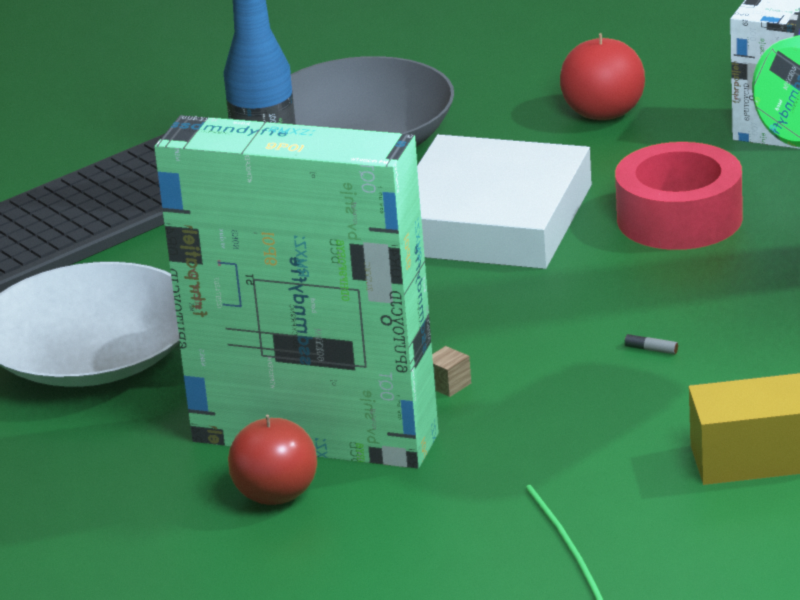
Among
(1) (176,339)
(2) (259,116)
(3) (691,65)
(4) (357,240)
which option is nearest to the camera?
(4) (357,240)

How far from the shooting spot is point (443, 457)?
2.403m

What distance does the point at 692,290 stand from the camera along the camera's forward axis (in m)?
2.599

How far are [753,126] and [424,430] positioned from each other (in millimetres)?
584

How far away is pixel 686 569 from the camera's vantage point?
2249mm

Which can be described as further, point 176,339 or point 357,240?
point 176,339

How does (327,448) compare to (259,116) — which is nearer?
(327,448)

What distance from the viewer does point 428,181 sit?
2.719m

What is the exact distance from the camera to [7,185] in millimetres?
2860

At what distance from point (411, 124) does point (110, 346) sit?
453 mm

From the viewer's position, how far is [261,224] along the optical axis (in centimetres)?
231.9

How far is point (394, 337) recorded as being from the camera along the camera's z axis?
2.333m

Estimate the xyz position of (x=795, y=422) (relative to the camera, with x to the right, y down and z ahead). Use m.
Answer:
(0.303, 0.094, 2.322)

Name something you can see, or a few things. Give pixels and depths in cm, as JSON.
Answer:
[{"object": "cube", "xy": [451, 371], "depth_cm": 247.1}, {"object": "box", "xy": [300, 284], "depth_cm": 233.6}]

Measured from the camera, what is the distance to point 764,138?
2.816m

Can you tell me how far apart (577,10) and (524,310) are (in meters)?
0.600

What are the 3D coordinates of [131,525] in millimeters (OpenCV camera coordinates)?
(-208, 175, 2352)

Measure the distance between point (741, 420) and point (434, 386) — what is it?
0.252 metres
